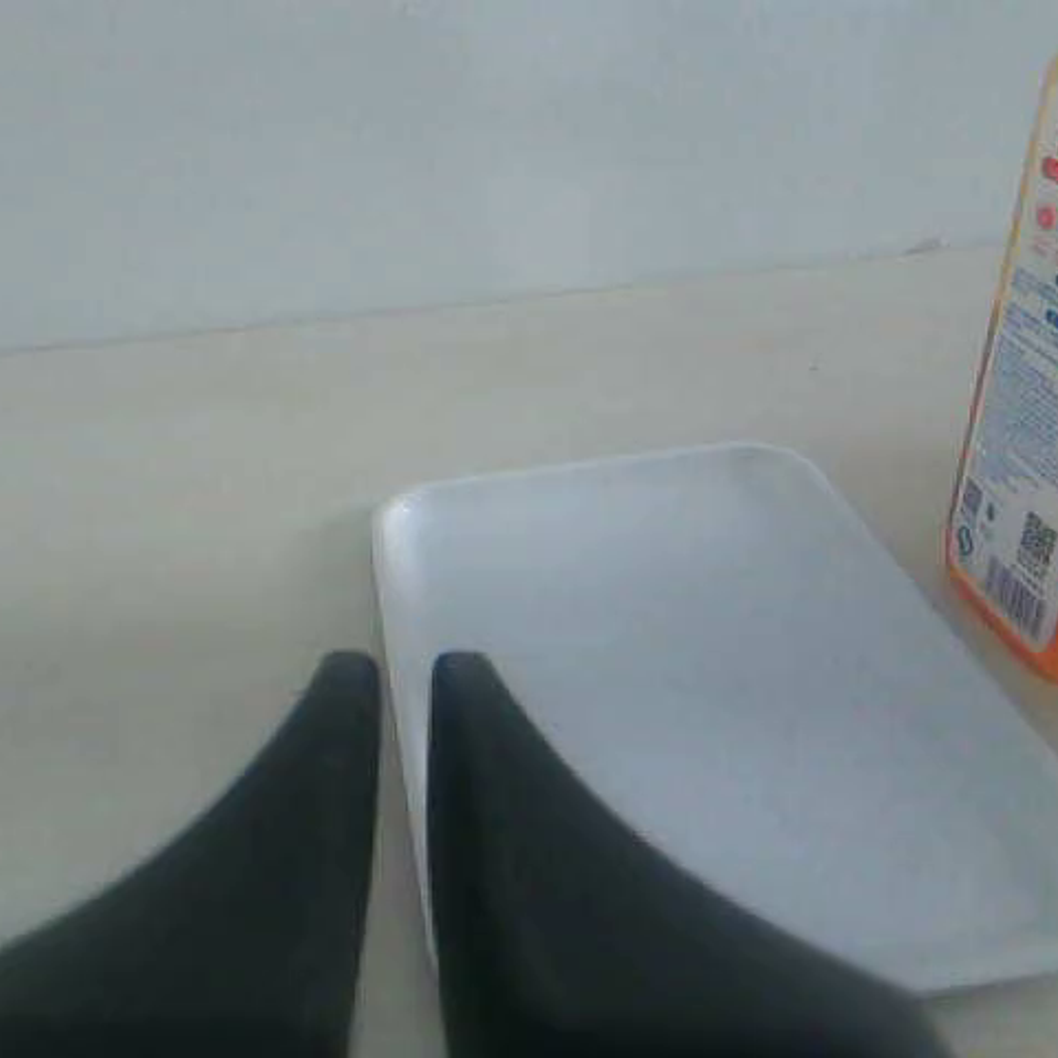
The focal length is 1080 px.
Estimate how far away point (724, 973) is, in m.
0.064
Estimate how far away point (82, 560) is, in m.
0.485
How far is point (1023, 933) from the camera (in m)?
0.294
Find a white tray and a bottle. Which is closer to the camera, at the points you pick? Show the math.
White tray: pixel (693, 616), depth ≈ 41.5 cm
Bottle: pixel (1034, 538), depth ≈ 36.1 cm
Comparison: 36.1 < 41.5
Closer to the camera: bottle
